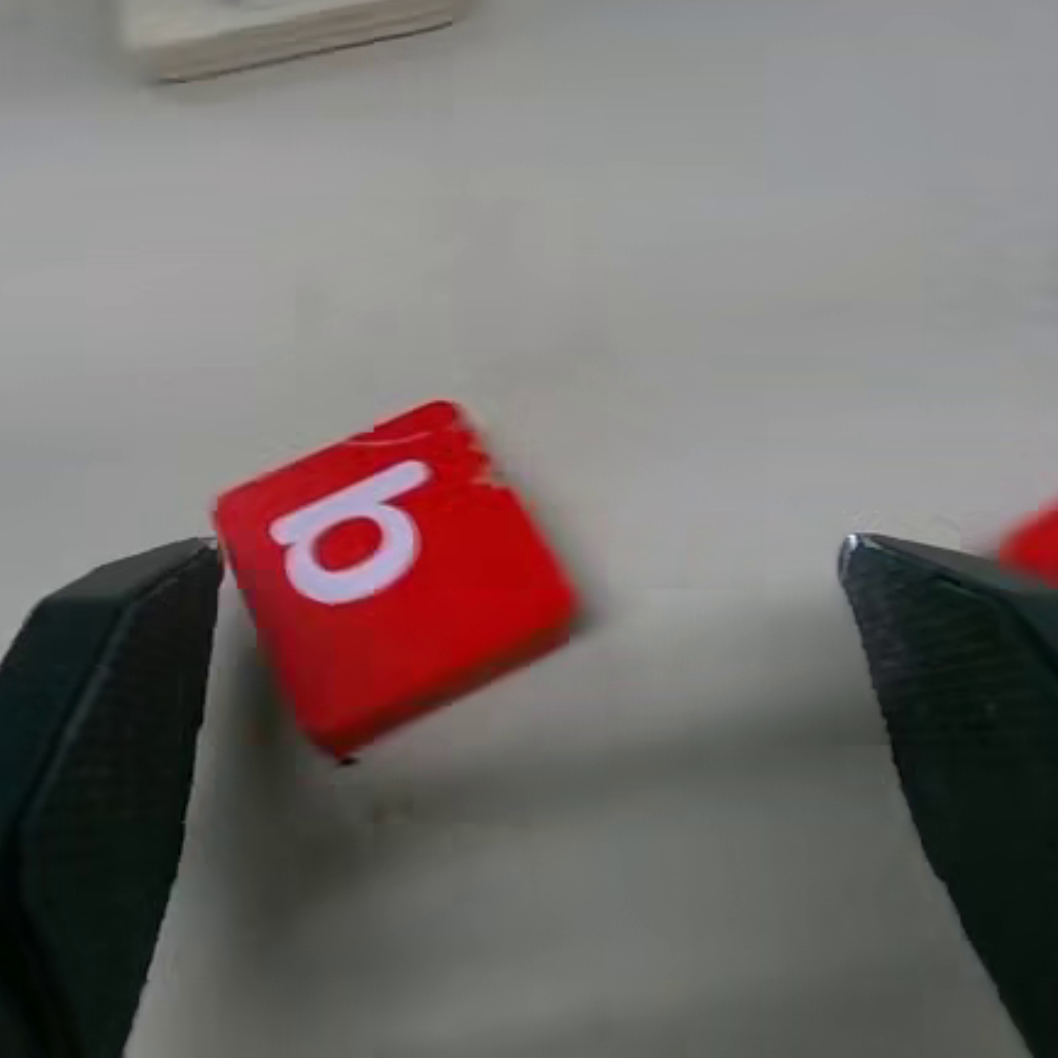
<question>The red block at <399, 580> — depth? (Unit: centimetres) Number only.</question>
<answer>10.6</answer>
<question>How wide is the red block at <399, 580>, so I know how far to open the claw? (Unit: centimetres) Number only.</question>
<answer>3.2</answer>
